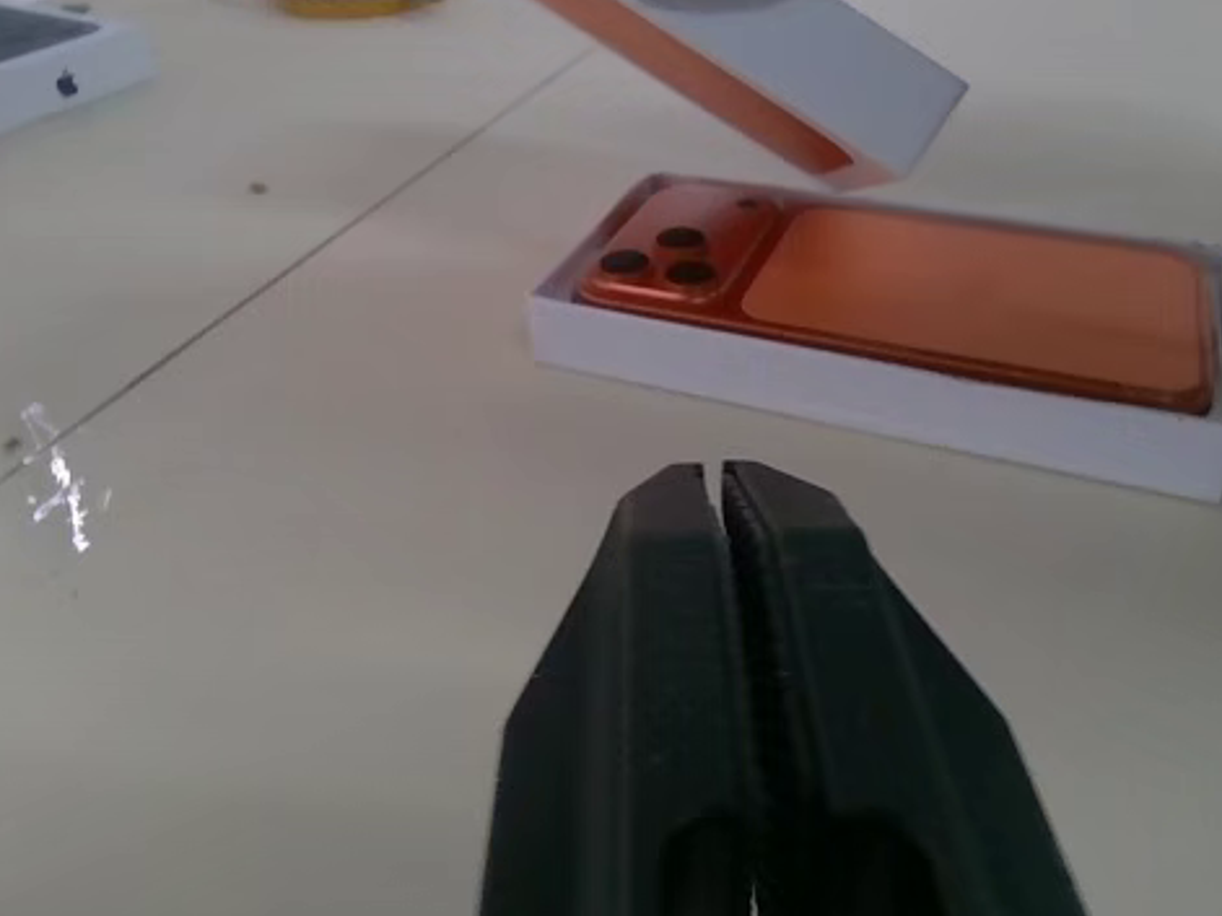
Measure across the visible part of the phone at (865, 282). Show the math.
Actual size ≈ 15.8 cm
Endpoints: (607, 242), (1214, 336)
Apparent size = √((1214 − 607)² + (336 − 242)²) = 614 px
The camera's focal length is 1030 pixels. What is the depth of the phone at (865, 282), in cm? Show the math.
Depth = focal length × actual size ÷ apparent size = 1030 × 15.8 ÷ 614 = 26.5 cm
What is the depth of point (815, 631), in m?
0.07
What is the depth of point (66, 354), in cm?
30.3
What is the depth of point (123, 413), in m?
0.28
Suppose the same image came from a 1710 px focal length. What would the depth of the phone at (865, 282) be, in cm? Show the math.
Depth = focal length × actual size ÷ apparent size = 1710 × 15.8 ÷ 614 = 44.0 cm
